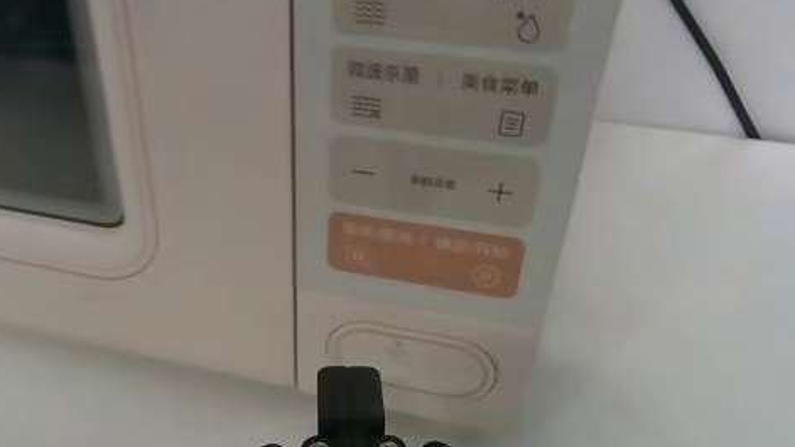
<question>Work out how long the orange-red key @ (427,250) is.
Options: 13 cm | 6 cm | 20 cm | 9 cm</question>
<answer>6 cm</answer>
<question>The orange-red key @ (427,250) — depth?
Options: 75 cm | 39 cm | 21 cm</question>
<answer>21 cm</answer>
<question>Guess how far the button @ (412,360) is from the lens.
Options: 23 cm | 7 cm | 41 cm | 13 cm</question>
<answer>23 cm</answer>
